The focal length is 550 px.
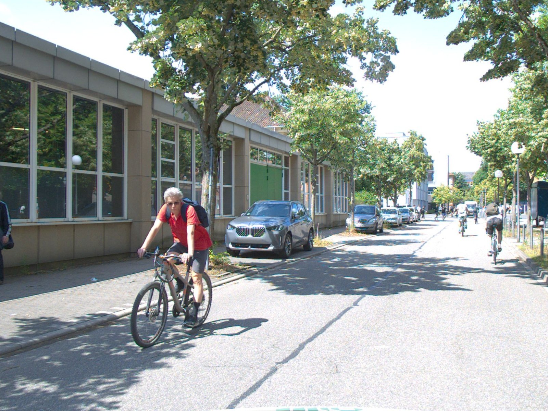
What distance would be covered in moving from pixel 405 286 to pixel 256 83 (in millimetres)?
9138

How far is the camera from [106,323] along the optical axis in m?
7.66

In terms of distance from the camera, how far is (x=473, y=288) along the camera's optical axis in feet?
34.2

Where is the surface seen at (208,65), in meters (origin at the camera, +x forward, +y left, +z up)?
(10.93, 1.29, 2.64)

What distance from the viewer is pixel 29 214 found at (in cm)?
1250

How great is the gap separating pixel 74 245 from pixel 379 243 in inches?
527

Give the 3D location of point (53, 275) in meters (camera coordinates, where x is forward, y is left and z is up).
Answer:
(11.90, 4.69, -1.42)

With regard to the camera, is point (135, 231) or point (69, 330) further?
point (135, 231)

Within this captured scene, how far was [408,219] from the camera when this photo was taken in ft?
163

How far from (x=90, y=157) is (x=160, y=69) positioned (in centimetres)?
778

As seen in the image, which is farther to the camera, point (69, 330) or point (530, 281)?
point (530, 281)

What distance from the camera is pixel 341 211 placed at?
42.8 meters

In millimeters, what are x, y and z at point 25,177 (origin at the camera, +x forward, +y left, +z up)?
(13815, 6124, 668)

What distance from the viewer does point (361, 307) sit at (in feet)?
27.4

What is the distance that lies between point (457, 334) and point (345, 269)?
6963 mm

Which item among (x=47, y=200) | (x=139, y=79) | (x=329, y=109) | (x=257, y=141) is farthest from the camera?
(x=257, y=141)

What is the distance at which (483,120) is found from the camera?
3686 centimetres

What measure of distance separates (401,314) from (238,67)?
6.25 m

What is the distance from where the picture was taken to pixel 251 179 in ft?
82.2

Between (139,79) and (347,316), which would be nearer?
(347,316)

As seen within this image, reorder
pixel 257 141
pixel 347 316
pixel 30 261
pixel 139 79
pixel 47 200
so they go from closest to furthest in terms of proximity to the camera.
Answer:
1. pixel 347 316
2. pixel 30 261
3. pixel 47 200
4. pixel 139 79
5. pixel 257 141

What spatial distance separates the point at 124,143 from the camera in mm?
15834

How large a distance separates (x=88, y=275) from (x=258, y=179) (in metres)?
14.5
